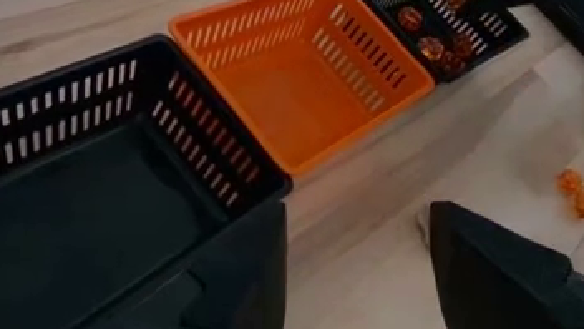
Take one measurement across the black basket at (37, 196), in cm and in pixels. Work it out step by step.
Physical size: about 11.3 cm
Edges: (27, 82), (106, 309)
Size in pixels = sqrt((106 - 27)^2 + (309 - 82)^2) = 240 px
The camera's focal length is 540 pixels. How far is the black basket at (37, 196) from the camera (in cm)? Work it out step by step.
Depth = focal length * physical size / size in pixels = 540 * 11.3 / 240 = 25.4 cm
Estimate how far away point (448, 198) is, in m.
0.405
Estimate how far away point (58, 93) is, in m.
0.260
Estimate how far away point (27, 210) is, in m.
0.264
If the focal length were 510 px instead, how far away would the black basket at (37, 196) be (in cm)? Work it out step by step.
Depth = focal length * physical size / size in pixels = 510 * 11.3 / 240 = 24.0 cm
